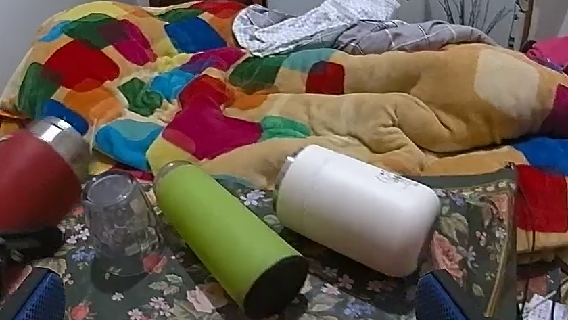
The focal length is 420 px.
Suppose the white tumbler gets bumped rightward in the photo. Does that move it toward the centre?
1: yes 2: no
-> 2
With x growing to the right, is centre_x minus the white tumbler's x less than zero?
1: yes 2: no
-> 1
